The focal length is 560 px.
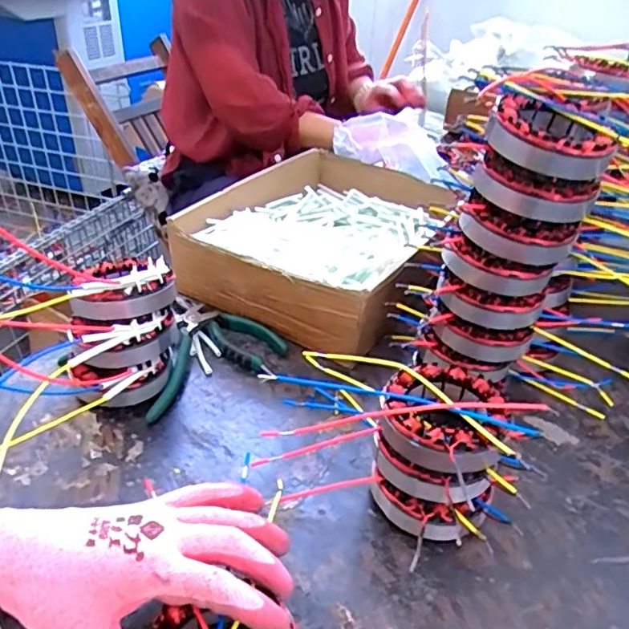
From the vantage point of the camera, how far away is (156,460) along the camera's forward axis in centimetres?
44.1

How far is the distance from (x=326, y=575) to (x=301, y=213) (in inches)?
18.63

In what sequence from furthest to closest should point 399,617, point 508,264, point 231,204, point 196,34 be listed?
1. point 196,34
2. point 231,204
3. point 508,264
4. point 399,617

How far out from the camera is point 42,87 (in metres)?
1.282

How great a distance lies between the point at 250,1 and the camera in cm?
90.7

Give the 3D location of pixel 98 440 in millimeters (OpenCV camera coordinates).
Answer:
(-177, 103, 456)

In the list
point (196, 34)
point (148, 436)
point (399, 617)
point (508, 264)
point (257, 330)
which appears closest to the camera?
point (399, 617)

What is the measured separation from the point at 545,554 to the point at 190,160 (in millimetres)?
900

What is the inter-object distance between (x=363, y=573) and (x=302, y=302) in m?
0.241

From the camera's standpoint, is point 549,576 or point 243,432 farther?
point 243,432

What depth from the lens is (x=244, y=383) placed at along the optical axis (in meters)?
0.520

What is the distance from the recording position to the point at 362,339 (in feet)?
1.750

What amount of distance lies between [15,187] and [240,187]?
1191 mm

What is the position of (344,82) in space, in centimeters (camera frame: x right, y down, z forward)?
(5.9, -45.6, 109.5)

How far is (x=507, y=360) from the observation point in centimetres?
46.9

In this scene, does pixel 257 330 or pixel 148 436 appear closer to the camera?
pixel 148 436

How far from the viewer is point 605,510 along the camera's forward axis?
431 millimetres

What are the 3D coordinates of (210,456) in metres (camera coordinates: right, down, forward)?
(-0.083, 0.114, 0.447)

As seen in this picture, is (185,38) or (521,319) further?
(185,38)

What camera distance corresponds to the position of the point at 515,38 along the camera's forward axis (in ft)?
4.554

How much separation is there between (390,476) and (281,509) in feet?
0.283

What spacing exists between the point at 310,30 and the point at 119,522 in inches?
36.72

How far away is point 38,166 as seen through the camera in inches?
55.65
